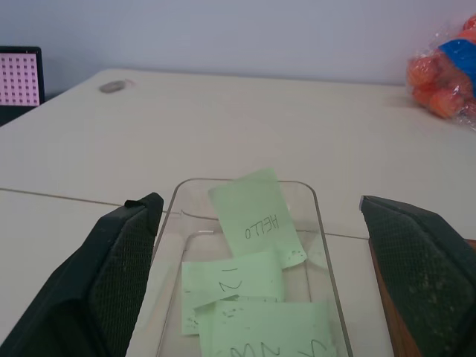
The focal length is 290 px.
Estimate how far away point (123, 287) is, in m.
0.069
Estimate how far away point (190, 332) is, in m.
0.175
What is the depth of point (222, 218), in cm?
21.8
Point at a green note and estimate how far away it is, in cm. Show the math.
Position in the image: (256, 224)
Edge pixels: (225, 236), (289, 213)
Size in pixels = sqrt((289 - 225)^2 + (236 - 213)^2) = 68 px
Real size: about 5.0 cm
Depth = focal length * real size / size in pixels = 290 * 5.0 / 68 = 21.3 cm
